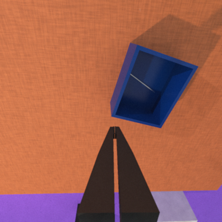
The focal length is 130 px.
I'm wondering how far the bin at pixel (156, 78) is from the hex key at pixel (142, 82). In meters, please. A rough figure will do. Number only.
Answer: 0.03
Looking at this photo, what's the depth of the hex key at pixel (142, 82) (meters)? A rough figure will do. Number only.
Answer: 0.30
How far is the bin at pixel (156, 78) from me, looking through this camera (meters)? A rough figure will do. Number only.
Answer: 0.30
